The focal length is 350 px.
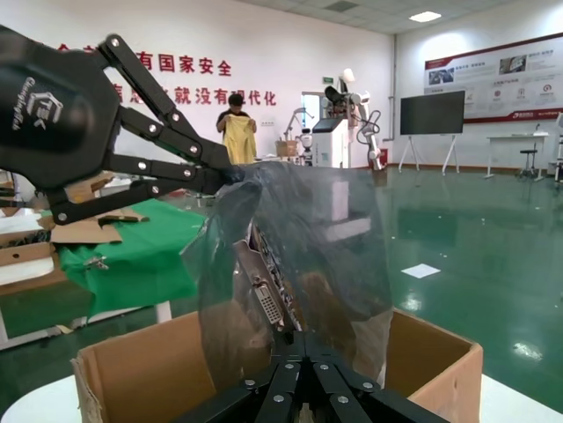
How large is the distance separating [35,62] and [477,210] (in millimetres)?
4666

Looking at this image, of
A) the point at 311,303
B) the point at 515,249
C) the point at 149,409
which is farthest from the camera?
the point at 515,249

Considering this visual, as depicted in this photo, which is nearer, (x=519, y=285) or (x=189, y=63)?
(x=519, y=285)

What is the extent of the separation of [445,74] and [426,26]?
1030mm

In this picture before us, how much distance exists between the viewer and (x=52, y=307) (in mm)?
2137

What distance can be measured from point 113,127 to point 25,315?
2.467 meters

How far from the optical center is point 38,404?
503 mm

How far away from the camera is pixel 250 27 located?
5.910 metres

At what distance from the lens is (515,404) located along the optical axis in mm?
461

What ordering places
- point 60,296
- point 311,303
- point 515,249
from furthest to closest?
point 515,249 > point 60,296 > point 311,303

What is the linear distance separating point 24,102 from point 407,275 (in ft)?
8.879

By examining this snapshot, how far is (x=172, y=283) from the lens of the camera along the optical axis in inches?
39.62

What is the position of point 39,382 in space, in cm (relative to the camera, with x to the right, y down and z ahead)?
(-117.8, 81.0, 164.4)

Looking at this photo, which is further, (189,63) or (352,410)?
(189,63)

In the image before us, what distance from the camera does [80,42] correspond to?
15.794 ft

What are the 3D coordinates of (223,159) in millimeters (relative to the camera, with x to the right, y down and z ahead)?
(-39, -35, 225)

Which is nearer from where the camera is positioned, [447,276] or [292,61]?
[447,276]

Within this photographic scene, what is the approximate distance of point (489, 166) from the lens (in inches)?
232.04

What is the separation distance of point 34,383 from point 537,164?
6704 mm

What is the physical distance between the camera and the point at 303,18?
20.822 ft

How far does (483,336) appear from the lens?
1845 millimetres

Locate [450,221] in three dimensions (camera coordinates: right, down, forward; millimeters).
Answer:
(1852, 86, 3796)

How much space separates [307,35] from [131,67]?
703.0 cm
